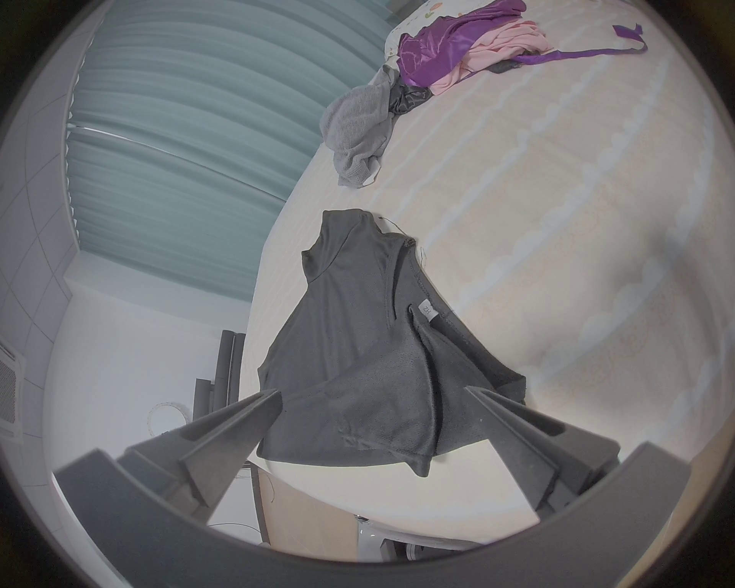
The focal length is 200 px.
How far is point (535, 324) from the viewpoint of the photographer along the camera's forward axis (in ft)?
0.352

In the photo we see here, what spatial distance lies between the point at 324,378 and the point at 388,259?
7.66 inches

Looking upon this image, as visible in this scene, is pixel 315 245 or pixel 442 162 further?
pixel 315 245

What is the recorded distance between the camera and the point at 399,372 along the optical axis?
17.4 cm

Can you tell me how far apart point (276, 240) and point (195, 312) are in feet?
6.324

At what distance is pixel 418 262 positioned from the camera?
0.204 metres

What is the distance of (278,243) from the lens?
0.893 meters

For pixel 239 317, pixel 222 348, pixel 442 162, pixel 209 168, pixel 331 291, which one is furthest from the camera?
pixel 239 317

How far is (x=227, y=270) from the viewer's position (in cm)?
199.4

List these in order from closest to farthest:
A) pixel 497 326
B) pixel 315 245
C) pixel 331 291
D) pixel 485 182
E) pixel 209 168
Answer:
pixel 497 326 → pixel 485 182 → pixel 331 291 → pixel 315 245 → pixel 209 168

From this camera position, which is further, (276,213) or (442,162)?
(276,213)

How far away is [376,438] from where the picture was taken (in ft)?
0.528

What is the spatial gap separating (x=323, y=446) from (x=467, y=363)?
0.777 ft

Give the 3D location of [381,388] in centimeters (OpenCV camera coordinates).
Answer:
(1.4, 9.2, 18.3)

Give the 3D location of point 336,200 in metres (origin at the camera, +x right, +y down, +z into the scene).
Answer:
(-0.074, -0.226, 0.444)

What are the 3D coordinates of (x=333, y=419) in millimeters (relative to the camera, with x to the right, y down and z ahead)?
(-45, 166, 235)

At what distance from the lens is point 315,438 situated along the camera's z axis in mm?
255

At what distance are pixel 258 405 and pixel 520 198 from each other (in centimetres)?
22.3

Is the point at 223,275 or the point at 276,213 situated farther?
the point at 223,275

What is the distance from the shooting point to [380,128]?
1.091 ft

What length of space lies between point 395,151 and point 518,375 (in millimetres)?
368

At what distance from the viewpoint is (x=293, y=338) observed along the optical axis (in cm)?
41.0

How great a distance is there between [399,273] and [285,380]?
1.139 feet
